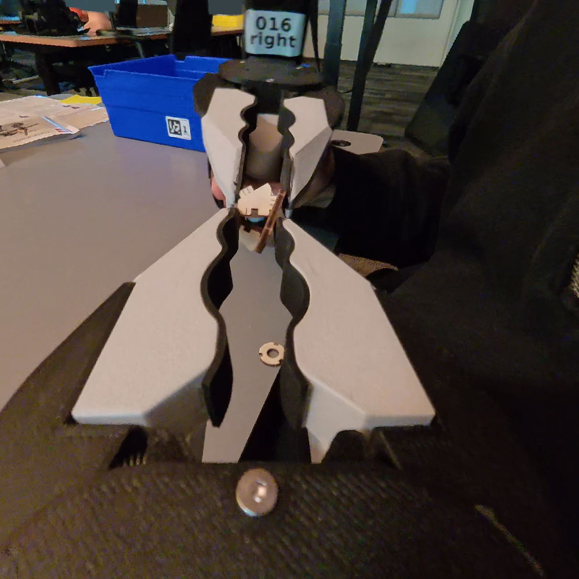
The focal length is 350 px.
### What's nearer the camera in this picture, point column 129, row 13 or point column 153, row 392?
point column 153, row 392

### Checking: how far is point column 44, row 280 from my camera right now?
26.7 centimetres

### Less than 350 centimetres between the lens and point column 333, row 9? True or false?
true

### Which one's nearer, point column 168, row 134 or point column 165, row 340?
point column 165, row 340

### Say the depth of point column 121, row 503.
5.1 centimetres

